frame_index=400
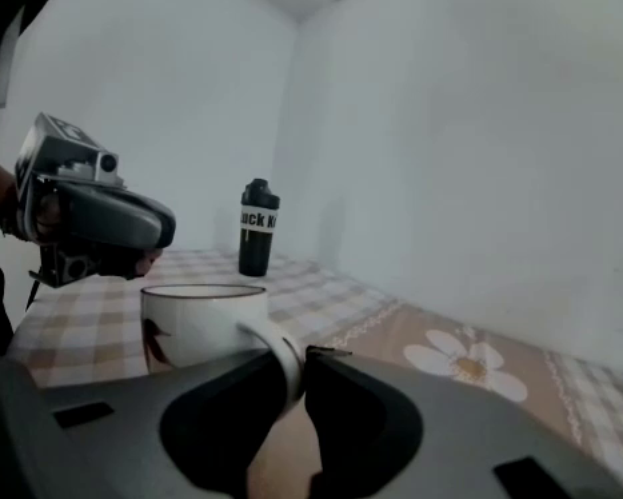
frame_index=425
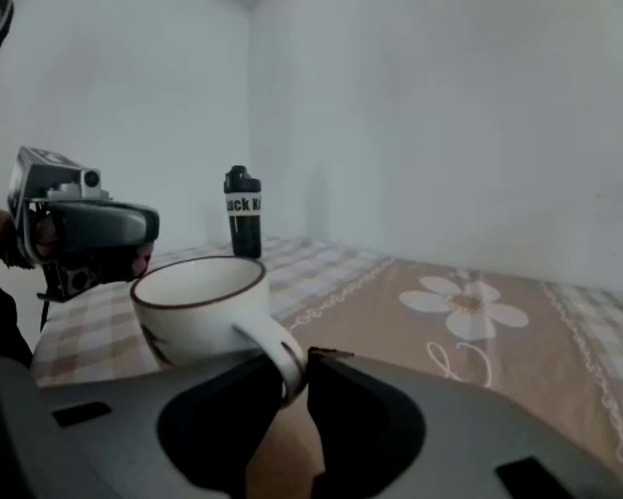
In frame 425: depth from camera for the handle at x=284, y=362 9.1 centimeters
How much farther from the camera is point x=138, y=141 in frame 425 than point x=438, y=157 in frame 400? 6.2 centimeters
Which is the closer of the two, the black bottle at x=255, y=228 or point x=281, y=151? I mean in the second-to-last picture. the black bottle at x=255, y=228
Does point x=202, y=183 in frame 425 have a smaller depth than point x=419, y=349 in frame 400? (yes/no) no
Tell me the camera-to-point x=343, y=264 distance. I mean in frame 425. 41.5 centimeters
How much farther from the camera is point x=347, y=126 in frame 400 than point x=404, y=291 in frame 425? 24.5 centimeters
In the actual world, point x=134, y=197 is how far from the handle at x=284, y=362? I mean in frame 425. 68.5 centimeters
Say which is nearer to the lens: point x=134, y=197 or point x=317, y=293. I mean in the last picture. point x=317, y=293
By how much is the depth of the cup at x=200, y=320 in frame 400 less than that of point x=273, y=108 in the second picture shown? 53.3 centimeters
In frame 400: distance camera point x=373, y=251 49.3 centimeters
